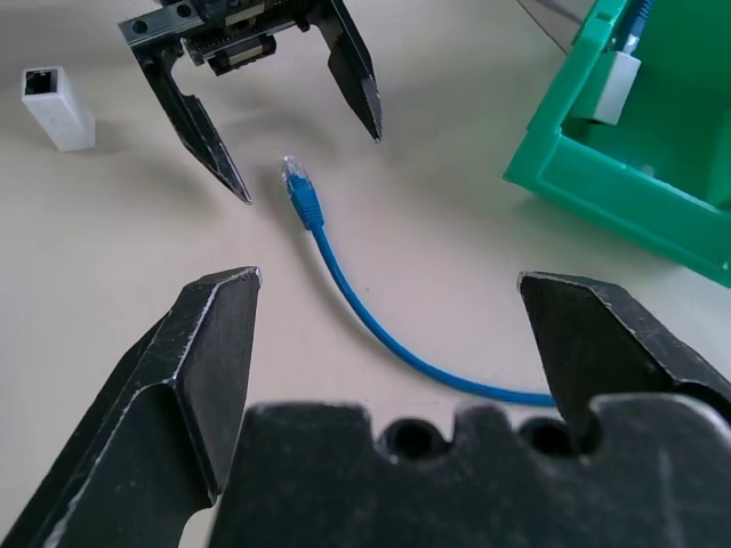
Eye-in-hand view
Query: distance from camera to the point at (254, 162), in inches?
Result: about 9.4 inches
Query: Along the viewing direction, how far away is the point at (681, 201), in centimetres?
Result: about 19.2 centimetres
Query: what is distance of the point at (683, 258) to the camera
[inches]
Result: about 7.8 inches
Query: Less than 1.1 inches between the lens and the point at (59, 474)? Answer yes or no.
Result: no
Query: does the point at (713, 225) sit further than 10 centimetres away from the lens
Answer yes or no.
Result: yes
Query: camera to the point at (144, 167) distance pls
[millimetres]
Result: about 233 millimetres
